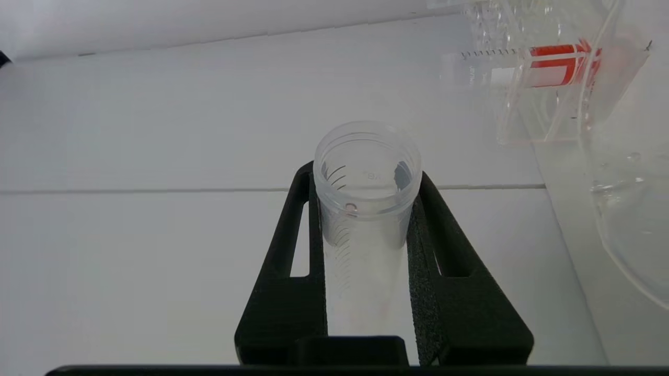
> Which is closer to the camera if you compare the point at column 151, row 249 and the tube at column 365, row 209?
[A] the tube at column 365, row 209 [B] the point at column 151, row 249
A
> Which is closer to the camera if you compare the point at column 349, row 109 and the point at column 157, row 67?
[A] the point at column 349, row 109 [B] the point at column 157, row 67
A
> Which is closer to the camera if you compare the point at column 659, row 155 and the point at column 193, row 120?
[A] the point at column 193, row 120 [B] the point at column 659, row 155
B
> Which is closer to the camera if you compare the point at column 601, row 128 and the point at column 142, row 271?
[A] the point at column 601, row 128 [B] the point at column 142, row 271
A
> In three-dimensional space, how far apart are the point at column 157, row 67 and the tube at column 365, row 209?
[A] 338 mm [B] 2299 mm [C] 1214 mm [D] 641 mm
D
> Please determine how far apart the point at column 151, row 249 and the point at column 349, row 109 are.
[A] 210 mm [B] 313 mm
B
